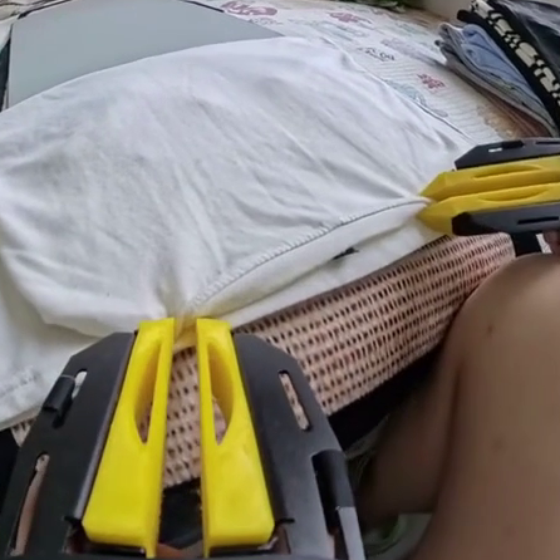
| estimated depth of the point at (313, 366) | 12 inches |
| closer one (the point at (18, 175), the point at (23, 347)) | The point at (23, 347) |
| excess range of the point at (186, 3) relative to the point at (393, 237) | 28 inches |
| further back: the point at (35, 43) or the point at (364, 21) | The point at (364, 21) |
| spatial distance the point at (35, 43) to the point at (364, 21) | 47 inches |
